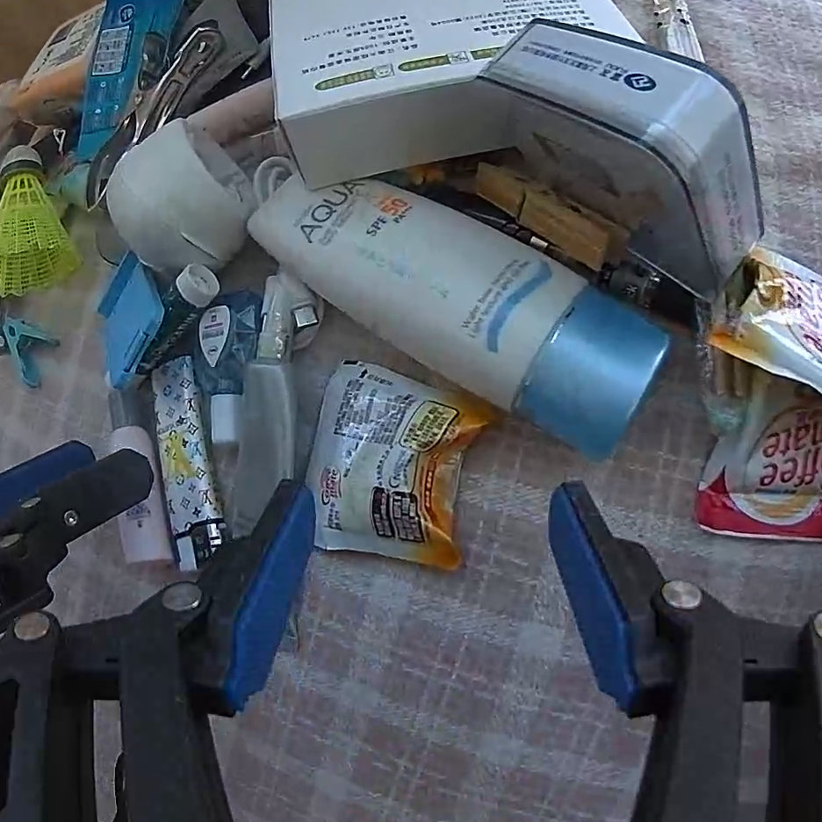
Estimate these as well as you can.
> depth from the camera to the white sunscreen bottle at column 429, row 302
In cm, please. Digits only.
14.4
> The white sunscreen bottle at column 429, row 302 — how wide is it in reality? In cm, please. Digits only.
4.4
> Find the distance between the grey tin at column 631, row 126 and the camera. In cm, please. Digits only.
9.2
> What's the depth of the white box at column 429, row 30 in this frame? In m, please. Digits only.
0.149
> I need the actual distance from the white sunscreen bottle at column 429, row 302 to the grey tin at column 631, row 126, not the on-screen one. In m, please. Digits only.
0.072
